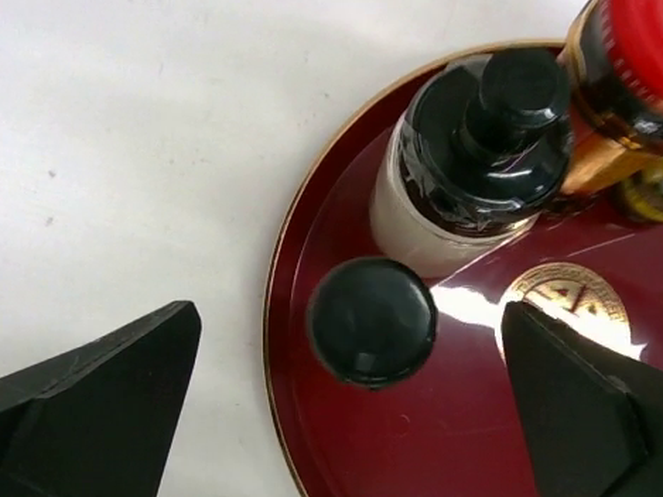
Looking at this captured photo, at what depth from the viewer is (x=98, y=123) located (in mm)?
293

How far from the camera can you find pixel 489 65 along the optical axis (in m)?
0.148

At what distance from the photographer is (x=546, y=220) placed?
0.944 feet

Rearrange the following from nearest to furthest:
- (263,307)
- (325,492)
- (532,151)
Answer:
(532,151) → (325,492) → (263,307)

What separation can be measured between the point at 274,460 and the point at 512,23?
10.71 inches

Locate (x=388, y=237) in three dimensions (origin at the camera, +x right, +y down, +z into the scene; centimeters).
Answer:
(2.6, -0.5, 25.1)

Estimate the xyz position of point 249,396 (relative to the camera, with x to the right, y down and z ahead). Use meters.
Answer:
(-0.039, 0.072, 0.269)

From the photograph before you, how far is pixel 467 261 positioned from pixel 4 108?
247 millimetres

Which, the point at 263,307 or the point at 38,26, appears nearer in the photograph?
the point at 263,307

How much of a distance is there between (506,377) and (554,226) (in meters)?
0.085

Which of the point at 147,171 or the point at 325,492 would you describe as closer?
the point at 325,492

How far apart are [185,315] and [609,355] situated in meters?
0.103

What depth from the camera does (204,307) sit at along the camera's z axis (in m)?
0.277

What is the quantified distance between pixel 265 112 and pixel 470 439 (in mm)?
199

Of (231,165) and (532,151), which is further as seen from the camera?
(231,165)

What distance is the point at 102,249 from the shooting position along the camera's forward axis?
0.280 m

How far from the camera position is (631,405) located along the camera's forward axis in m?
0.077

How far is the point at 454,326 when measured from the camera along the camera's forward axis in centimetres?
27.6

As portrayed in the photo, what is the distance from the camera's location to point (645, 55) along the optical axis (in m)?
0.157

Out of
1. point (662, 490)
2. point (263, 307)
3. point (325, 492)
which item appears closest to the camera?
point (662, 490)

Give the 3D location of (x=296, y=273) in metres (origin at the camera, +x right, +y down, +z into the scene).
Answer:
(-0.017, 0.012, 0.276)

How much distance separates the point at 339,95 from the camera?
301 millimetres

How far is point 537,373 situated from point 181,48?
0.261m
